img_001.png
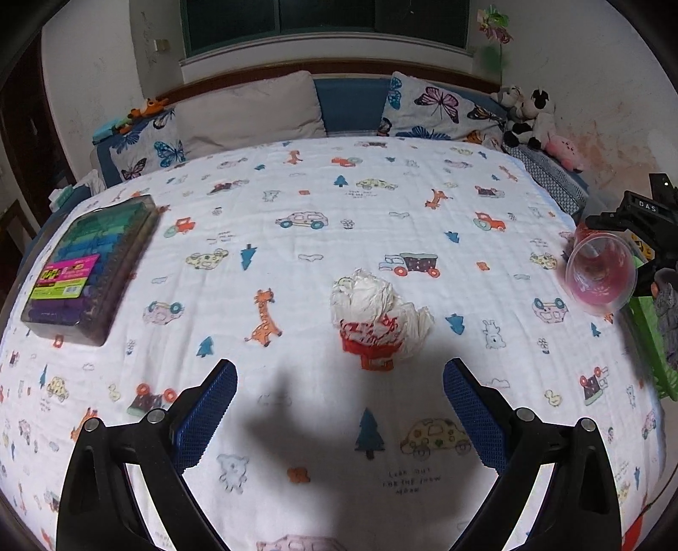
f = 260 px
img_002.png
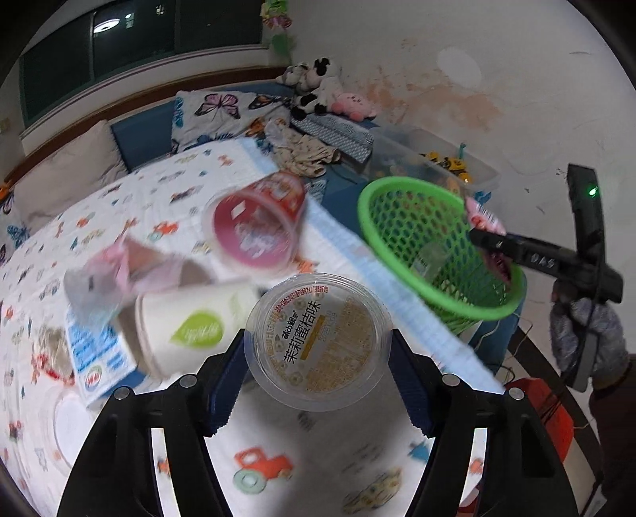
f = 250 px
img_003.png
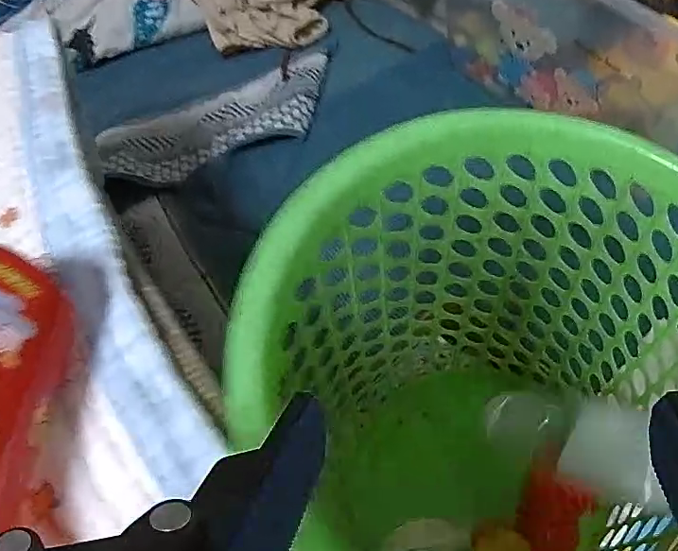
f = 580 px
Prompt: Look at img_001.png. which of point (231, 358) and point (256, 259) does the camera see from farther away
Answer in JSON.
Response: {"estimate": "point (256, 259)"}

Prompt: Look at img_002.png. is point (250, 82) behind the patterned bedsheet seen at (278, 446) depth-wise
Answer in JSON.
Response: {"estimate": true}

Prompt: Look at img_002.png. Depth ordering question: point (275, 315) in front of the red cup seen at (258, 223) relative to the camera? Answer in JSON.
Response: {"estimate": true}

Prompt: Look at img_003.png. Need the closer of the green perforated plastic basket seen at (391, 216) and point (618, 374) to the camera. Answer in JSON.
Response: {"estimate": "green perforated plastic basket seen at (391, 216)"}

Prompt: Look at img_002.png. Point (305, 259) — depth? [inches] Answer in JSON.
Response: {"estimate_in": 10.0}

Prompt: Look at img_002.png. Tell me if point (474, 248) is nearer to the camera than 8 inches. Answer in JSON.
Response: {"estimate": false}

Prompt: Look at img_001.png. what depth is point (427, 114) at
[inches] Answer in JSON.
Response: {"estimate_in": 35.5}

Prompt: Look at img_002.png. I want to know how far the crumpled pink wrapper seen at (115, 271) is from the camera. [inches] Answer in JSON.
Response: {"estimate_in": 4.9}

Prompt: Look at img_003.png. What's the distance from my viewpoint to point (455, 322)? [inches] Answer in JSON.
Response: {"estimate_in": 15.4}

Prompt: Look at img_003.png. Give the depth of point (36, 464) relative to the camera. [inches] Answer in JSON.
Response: {"estimate_in": 8.0}

